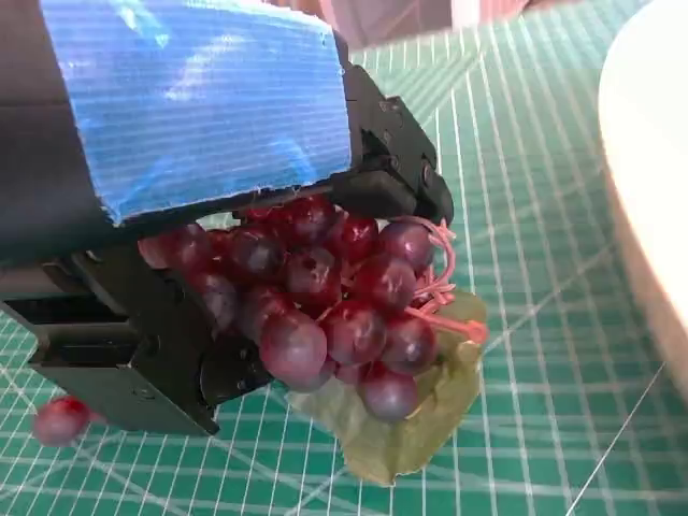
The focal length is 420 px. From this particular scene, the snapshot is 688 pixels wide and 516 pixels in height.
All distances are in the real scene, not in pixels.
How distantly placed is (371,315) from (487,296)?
2.71 inches

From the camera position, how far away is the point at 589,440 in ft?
0.391

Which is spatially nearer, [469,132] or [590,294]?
[590,294]

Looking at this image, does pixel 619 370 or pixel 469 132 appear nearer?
pixel 619 370

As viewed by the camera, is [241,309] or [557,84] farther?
[557,84]

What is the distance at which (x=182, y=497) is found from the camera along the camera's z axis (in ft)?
0.464

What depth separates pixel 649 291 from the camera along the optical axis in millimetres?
94

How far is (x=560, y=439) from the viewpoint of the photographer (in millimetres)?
121

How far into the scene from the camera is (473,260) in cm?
17.1

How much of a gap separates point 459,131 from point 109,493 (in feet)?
0.747

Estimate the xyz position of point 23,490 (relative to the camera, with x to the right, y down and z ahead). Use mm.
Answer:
(-122, 88, 159)

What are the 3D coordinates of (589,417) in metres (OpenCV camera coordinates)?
(0.073, 0.046, 0.123)

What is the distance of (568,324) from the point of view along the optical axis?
14.3 centimetres

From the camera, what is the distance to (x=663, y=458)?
11.2cm

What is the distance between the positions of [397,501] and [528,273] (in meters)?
0.094

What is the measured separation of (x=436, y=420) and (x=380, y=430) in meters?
0.017

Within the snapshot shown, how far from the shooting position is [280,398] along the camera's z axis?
0.509 ft
